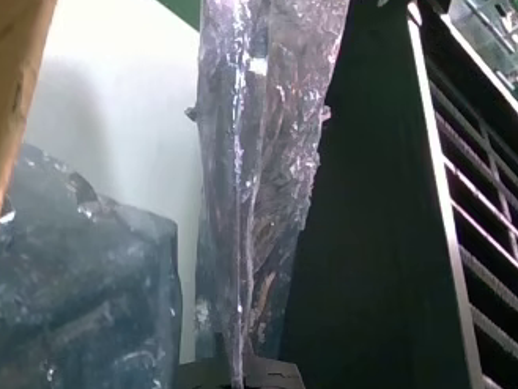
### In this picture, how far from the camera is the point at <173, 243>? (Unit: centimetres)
It's about 36.2 centimetres away.

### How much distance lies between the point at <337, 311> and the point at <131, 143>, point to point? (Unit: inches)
It comes to 6.4 inches.

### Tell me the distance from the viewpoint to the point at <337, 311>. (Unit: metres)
Maybe 0.323 metres.

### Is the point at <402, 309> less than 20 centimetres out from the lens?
No.

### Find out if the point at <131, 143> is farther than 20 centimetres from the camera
Yes.

